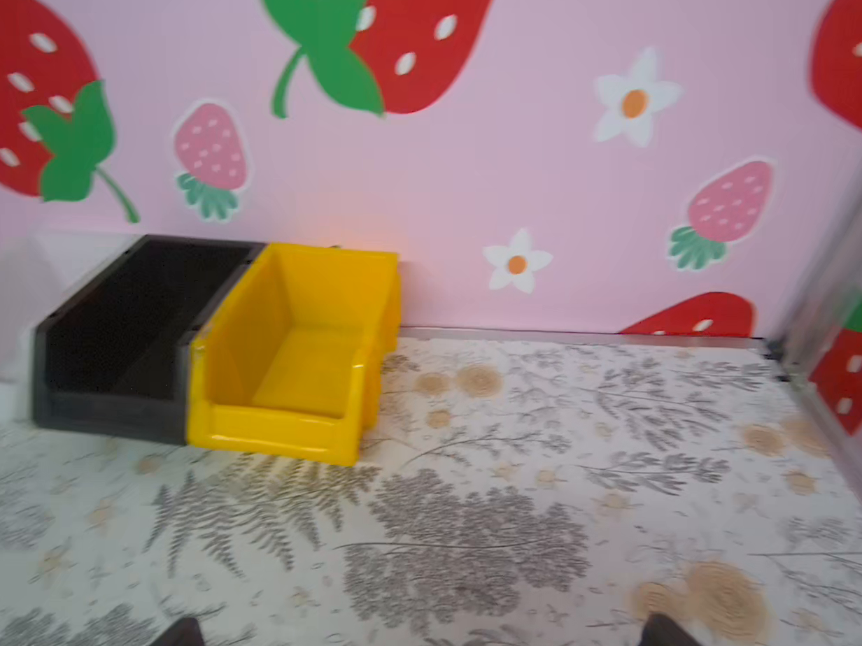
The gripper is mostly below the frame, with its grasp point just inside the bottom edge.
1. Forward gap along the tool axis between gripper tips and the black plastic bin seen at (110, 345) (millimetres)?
306 mm
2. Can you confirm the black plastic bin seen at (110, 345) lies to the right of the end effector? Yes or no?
no
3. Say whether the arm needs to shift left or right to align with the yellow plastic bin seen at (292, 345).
left
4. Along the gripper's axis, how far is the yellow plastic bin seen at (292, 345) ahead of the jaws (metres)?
0.350 m
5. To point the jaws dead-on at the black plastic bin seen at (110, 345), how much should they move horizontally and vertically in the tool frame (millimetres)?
left: 257 mm and down: 69 mm
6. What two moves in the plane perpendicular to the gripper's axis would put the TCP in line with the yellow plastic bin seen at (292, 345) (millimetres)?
left: 117 mm and down: 89 mm
